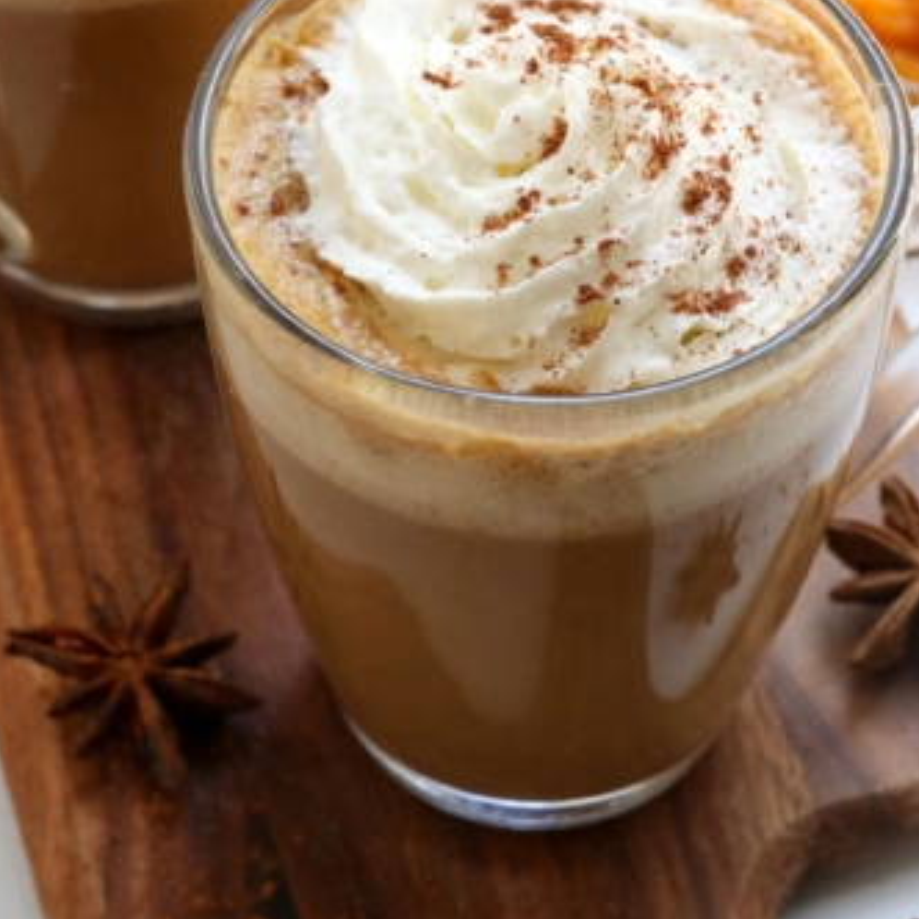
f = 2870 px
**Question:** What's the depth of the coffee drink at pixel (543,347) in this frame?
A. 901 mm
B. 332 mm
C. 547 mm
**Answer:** B

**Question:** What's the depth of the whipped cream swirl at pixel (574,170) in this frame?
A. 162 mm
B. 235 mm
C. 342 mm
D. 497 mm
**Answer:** C

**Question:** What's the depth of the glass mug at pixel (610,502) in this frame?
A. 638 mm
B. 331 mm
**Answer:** B

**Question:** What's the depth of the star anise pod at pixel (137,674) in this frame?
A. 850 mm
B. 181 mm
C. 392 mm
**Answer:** C

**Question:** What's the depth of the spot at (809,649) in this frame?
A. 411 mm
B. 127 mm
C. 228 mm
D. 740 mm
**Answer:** A

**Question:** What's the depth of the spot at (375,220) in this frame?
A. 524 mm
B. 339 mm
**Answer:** B

